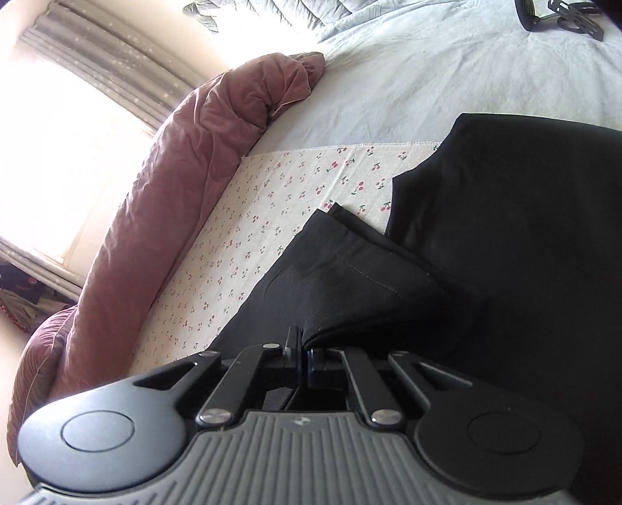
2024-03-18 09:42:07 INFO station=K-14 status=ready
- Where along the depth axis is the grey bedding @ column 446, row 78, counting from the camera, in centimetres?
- approximately 27.9 cm
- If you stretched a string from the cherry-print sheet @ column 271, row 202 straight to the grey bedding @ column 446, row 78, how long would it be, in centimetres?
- approximately 30.7 cm
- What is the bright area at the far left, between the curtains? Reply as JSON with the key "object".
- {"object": "window"}
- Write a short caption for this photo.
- Gripper over black cloth on a bed
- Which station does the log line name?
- The log line names station K-14.
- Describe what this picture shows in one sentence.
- A gripper reaches over a bed where black cloth lies on pale and flower-patterned fabric, with a bright window behind.
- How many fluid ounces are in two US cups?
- 16 fluid ounces
